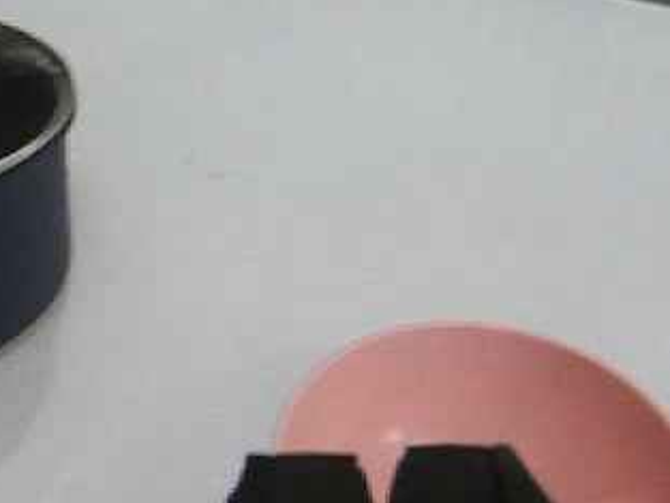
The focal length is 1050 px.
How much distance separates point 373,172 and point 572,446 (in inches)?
9.67

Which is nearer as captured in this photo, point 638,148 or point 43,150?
point 43,150

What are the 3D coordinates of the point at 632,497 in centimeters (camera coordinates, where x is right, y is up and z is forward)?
(9.9, -8.2, 35.2)

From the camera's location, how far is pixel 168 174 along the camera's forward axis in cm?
56.4

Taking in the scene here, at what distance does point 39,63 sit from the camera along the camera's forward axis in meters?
0.455

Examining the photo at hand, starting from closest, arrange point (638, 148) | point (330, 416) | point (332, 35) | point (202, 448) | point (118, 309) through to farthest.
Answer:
1. point (330, 416)
2. point (202, 448)
3. point (118, 309)
4. point (638, 148)
5. point (332, 35)

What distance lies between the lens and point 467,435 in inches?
15.15

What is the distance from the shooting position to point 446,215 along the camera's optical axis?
1.813 feet

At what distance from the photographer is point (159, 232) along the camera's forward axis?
0.518 meters

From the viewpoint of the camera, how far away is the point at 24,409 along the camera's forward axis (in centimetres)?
41.0

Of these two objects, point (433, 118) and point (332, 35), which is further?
point (332, 35)

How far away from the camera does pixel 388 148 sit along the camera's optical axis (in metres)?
0.606

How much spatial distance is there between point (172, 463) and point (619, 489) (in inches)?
6.34

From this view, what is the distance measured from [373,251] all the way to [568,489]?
182 mm

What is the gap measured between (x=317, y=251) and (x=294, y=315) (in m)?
0.053

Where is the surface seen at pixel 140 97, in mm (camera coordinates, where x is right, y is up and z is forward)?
(-117, 93, 634)

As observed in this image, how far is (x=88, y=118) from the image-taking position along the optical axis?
0.607 meters

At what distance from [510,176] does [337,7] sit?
9.81 inches

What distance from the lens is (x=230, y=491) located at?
1.255ft

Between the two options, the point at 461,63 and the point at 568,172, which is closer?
the point at 568,172

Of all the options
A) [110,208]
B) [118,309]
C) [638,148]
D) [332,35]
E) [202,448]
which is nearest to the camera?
[202,448]

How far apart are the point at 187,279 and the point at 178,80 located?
209mm

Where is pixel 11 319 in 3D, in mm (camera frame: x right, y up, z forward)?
(-130, -28, 428)
